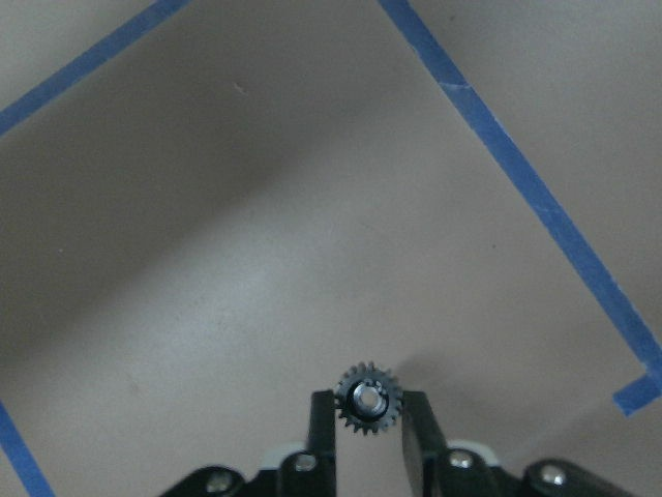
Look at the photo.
The camera is separated from the gear by 16.0 cm.
In its own frame, the gripper should go toward the gear by 0.0 cm right and 0.9 cm up.
